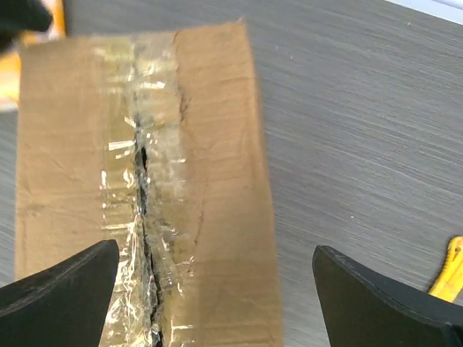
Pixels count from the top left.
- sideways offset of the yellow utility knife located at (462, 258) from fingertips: 10 inches right
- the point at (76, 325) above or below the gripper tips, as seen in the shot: below
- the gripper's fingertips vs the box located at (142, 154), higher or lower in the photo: lower
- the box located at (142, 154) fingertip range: 4 inches
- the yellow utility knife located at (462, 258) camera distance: 14 inches
